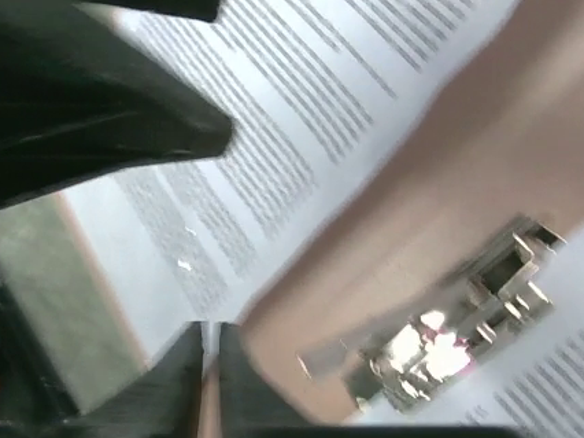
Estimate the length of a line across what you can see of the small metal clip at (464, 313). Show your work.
Real span ≈ 9.0 cm
Edge pixels: (348, 388), (547, 261)
Apparent span = √((547 - 348)² + (388 - 261)²) = 236 px
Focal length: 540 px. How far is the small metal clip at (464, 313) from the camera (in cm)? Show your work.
Depth = focal length × real span / apparent span = 540 × 9.0 / 236 = 20.6 cm
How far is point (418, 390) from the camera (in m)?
0.208
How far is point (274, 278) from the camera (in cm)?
25.3
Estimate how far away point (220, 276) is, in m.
0.275
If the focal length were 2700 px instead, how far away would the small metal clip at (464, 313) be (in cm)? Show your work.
Depth = focal length × real span / apparent span = 2700 × 9.0 / 236 = 103.0 cm
